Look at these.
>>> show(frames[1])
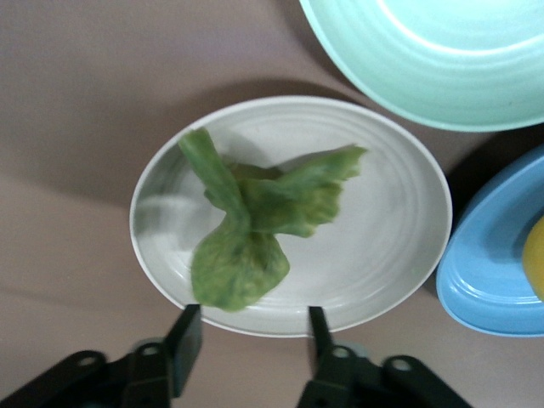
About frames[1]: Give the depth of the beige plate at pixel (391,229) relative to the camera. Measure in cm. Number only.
21
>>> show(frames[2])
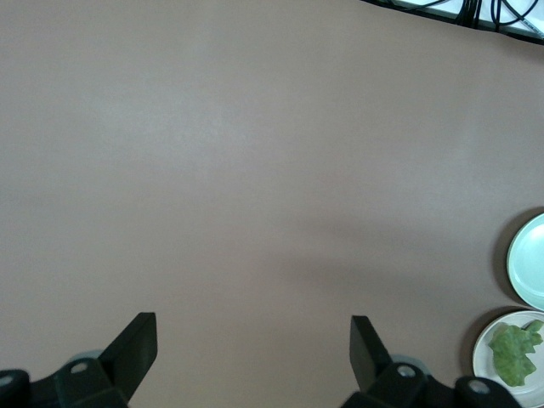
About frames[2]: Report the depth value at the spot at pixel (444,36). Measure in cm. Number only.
59
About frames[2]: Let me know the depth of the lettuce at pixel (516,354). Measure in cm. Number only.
61
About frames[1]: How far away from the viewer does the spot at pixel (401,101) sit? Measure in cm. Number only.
15
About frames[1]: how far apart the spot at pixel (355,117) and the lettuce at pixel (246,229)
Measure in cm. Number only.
8
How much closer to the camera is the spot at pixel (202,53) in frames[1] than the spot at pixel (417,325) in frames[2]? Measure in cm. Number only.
48
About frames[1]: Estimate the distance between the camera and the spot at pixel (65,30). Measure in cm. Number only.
15
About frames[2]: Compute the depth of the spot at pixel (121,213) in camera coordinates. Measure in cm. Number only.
62
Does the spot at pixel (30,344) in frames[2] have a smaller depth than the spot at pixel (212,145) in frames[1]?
no
